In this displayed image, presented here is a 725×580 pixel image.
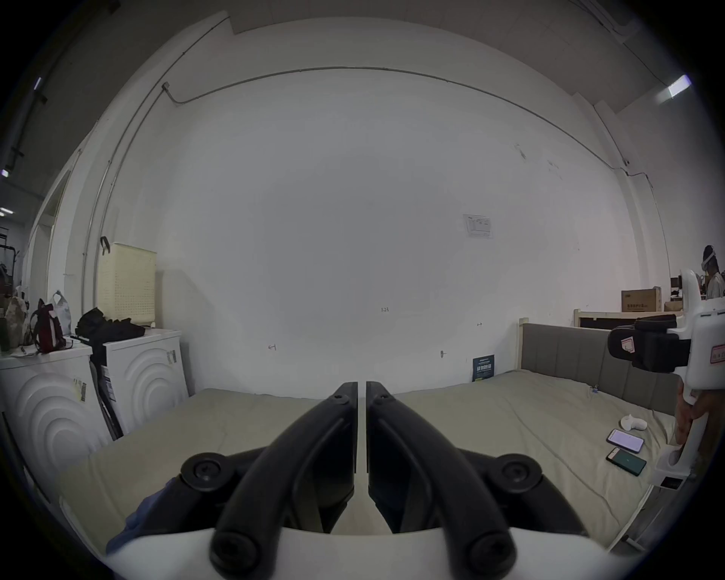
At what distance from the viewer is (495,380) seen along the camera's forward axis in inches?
41.53

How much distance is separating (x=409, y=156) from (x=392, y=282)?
0.883 metres

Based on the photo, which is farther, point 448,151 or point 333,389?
point 448,151

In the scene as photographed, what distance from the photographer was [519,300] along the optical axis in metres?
1.252

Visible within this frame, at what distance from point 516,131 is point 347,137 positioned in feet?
5.778

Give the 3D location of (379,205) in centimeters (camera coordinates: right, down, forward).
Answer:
(9.8, -50.5, 121.1)

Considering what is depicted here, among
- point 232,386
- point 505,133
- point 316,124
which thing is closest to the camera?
point 232,386

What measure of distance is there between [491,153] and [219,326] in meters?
2.352

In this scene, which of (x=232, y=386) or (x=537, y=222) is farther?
(x=537, y=222)

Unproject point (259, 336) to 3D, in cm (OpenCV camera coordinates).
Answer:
(-58.4, 25.8, 111.0)

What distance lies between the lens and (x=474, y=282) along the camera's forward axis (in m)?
1.229

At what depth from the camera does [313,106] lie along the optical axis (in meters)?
1.229

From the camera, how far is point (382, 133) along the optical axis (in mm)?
1252

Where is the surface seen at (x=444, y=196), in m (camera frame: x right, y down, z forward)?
(0.534, -0.617, 1.254)

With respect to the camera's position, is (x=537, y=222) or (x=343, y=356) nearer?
(x=343, y=356)

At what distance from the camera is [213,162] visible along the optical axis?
1.143 m

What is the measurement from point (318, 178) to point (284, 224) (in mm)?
355

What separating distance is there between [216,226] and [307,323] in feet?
2.828

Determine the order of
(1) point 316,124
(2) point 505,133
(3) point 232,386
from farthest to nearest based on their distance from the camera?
(2) point 505,133 → (1) point 316,124 → (3) point 232,386

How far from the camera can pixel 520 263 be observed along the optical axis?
1273 mm

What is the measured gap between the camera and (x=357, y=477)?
0.456m

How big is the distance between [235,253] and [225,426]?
935mm

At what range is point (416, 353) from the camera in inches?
46.03
